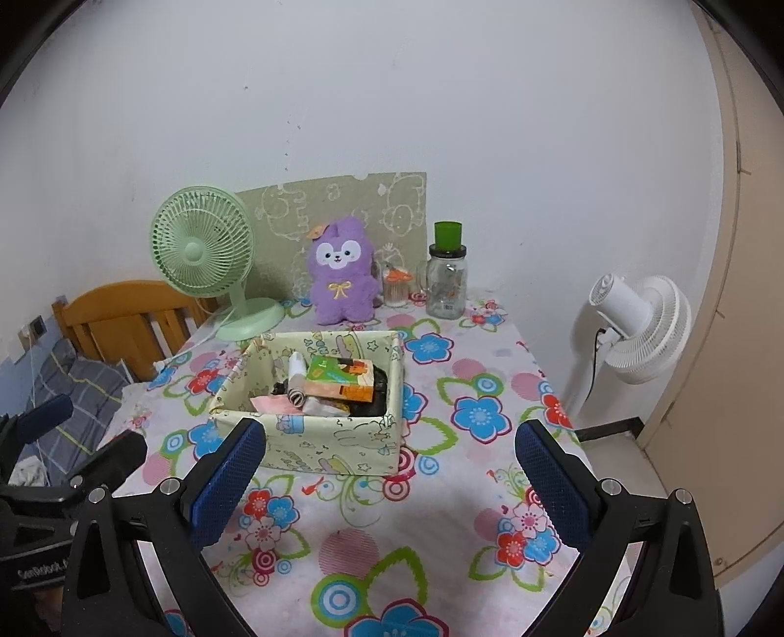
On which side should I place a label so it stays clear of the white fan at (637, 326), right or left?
left
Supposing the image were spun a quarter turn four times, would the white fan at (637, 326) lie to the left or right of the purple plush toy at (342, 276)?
right
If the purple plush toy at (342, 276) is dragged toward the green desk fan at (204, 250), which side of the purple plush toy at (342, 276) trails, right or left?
right
